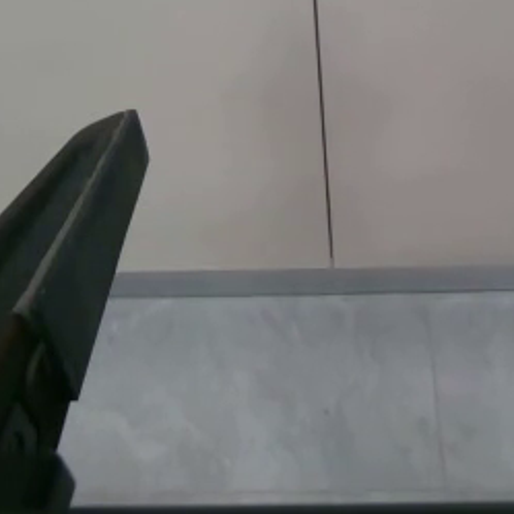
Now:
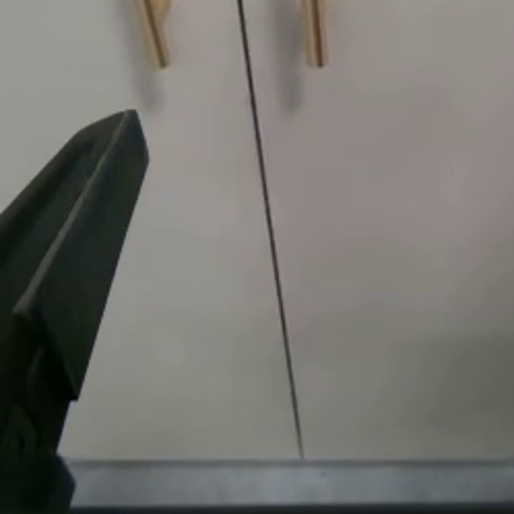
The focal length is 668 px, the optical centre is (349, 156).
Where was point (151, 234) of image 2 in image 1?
[238, 44]
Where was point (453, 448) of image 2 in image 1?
[447, 253]
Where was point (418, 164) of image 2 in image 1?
out of view
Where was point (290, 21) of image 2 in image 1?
out of view
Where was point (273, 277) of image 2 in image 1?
[319, 82]
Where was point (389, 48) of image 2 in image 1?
out of view
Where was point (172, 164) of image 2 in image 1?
out of view
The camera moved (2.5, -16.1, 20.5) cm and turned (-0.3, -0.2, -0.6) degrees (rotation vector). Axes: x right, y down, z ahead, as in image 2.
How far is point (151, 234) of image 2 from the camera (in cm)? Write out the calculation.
In image 1: (238, 44)
Lens distortion: small
Corrected for the turn = (238, 44) rotated by (0.3, 0.2, 0.6) degrees = (241, 39)
Parallax in y = 39 - 234 = -195 px
Pixels from centre = 39 - 156 = -117 px
Depth = (focal length · move down - pixels from centre · move ahead) / parallax = (668 · (-16.1) - (-117) · 20.5) / (-195) = (-10754.8 - (-2398.5)) / (-195) = -8356.3 / (-195) = 42.9 cm
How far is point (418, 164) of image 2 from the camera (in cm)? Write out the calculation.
In image 1: out of view, so can't triangulate
Estimated depth ≈ 39.6 cm
